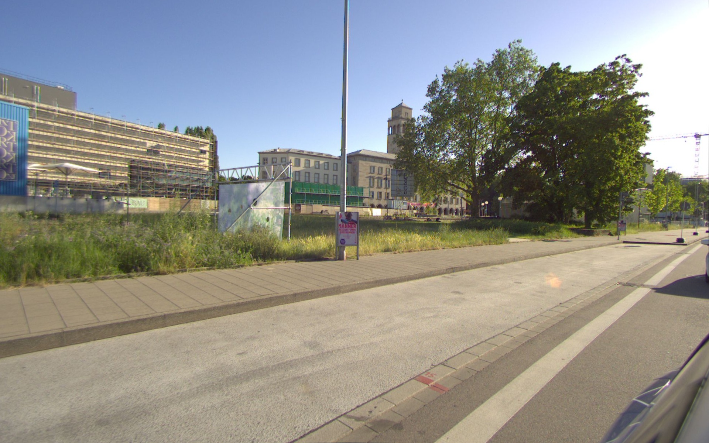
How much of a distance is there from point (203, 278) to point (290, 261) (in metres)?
2.69

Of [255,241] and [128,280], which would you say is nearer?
[128,280]

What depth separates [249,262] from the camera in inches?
317

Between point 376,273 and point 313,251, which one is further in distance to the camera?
point 313,251

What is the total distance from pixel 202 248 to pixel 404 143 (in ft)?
139

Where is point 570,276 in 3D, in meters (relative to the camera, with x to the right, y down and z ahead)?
(5.79, 1.49, 9.61)

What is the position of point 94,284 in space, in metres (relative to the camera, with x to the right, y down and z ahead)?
(-4.00, 1.01, 5.74)

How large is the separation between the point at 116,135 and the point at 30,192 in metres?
50.7

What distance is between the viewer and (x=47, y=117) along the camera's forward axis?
2720 inches

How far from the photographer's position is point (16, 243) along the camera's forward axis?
614 centimetres

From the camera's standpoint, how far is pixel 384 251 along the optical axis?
1134 centimetres

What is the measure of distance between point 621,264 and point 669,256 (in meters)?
5.34

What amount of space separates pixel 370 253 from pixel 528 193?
2903 cm

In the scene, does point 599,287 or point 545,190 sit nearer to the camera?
point 599,287

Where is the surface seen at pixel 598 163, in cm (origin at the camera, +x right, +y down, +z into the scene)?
(1923, -402, 2839)

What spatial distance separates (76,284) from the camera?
569 centimetres

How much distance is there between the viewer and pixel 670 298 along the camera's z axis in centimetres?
715

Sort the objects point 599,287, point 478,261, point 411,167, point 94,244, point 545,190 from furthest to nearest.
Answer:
1. point 411,167
2. point 545,190
3. point 478,261
4. point 599,287
5. point 94,244

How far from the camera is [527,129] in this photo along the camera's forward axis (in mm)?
34325

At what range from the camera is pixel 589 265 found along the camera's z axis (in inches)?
463

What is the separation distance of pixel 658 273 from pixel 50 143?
3524 inches

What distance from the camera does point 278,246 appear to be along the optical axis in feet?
31.4

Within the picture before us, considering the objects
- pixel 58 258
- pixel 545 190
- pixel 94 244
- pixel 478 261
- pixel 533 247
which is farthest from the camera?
pixel 545 190
